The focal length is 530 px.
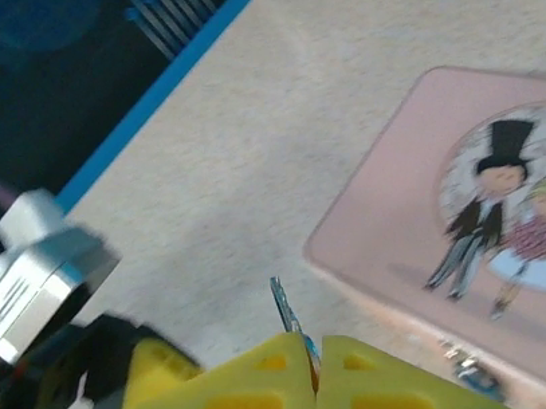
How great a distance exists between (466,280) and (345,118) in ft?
0.937

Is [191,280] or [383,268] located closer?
[383,268]

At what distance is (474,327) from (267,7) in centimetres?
61.6

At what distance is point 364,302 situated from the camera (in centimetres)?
32.5

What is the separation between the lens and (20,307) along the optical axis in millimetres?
197

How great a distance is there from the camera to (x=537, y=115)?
30.5cm

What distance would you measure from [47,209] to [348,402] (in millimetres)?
192

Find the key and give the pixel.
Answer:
(283,307)

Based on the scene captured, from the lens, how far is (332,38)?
24.53 inches

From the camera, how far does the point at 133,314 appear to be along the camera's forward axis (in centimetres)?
53.6

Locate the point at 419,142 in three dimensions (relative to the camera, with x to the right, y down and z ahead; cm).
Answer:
(9.8, -4.1, 34.4)

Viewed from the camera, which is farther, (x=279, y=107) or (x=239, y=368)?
(x=279, y=107)

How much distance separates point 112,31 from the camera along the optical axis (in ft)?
2.506

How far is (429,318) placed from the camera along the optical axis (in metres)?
0.276

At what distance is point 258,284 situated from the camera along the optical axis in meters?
0.469

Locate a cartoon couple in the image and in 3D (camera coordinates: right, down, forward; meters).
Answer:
[535, 238], at (0.137, 0.018, 0.266)

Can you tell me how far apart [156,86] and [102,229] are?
0.273 m

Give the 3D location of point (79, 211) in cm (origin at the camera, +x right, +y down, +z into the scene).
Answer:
(-25.1, 0.8, 70.4)

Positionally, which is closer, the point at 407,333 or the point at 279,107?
the point at 407,333
